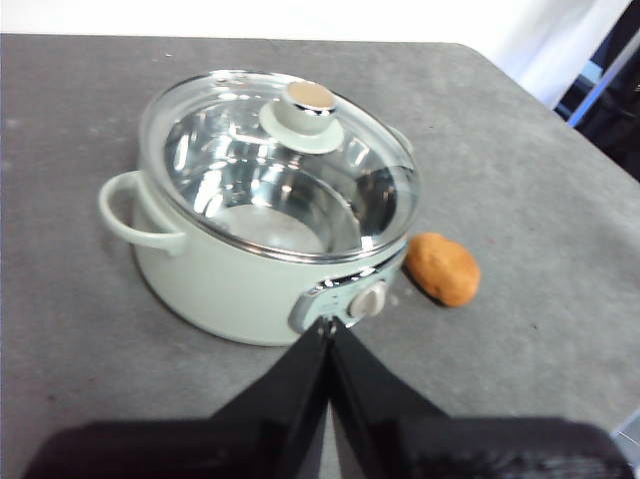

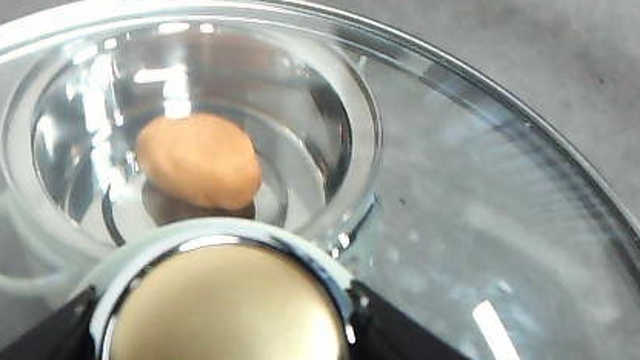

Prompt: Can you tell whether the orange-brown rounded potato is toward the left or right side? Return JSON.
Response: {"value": "left"}

